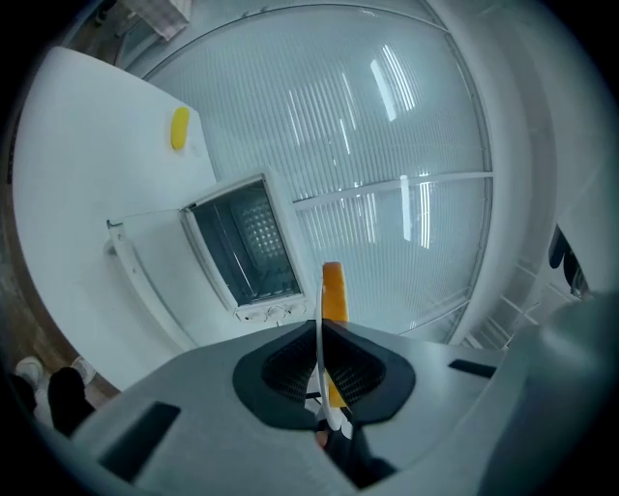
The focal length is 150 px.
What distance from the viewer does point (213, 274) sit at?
367mm

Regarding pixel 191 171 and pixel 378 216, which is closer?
pixel 191 171

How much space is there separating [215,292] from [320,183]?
0.538 metres

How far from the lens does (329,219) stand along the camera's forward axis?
0.618 metres

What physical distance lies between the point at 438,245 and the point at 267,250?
3.101 feet

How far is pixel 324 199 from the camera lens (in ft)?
1.906

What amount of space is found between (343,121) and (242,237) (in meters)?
0.632

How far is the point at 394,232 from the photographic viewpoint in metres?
0.658

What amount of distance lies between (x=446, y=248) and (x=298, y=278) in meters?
0.929

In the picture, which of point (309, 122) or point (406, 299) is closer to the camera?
point (309, 122)

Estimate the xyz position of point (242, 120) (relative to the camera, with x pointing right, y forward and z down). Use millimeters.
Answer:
(-276, 436, -507)

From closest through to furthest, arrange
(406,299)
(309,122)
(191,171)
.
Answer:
(191,171), (309,122), (406,299)

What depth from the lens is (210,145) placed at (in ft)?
1.490

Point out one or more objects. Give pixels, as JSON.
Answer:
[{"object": "bread", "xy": [334, 292]}, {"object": "plate", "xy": [318, 354]}]

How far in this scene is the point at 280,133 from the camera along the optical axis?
1.557ft

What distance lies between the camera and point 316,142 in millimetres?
497

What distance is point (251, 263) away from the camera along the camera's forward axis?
1.972 feet

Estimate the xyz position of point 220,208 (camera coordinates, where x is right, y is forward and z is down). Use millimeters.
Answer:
(-274, 385, -118)
